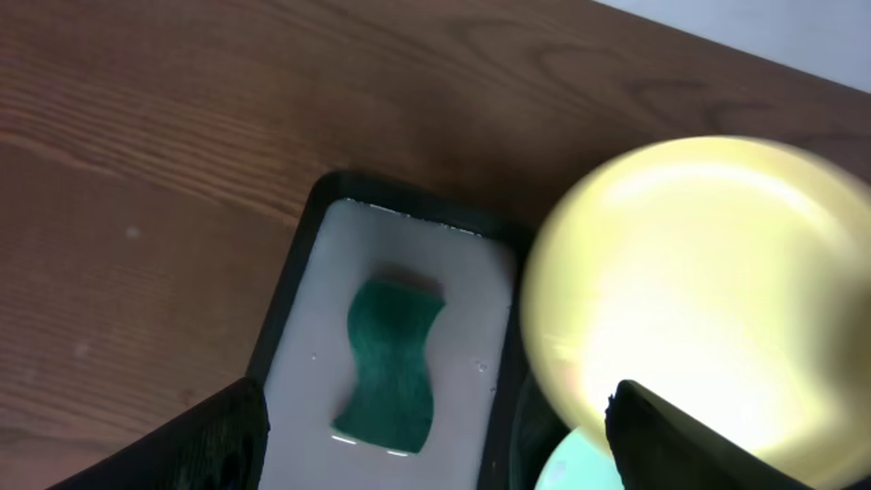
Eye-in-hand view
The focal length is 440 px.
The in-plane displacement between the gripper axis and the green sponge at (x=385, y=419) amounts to 4cm left and 17cm down.
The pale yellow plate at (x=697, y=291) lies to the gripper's right.
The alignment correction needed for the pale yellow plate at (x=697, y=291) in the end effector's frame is 14cm right and 6cm down.
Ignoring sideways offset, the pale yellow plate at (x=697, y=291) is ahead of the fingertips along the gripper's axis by 13cm.
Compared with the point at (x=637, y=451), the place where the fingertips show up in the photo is higher.
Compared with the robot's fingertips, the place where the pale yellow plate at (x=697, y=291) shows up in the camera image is higher.
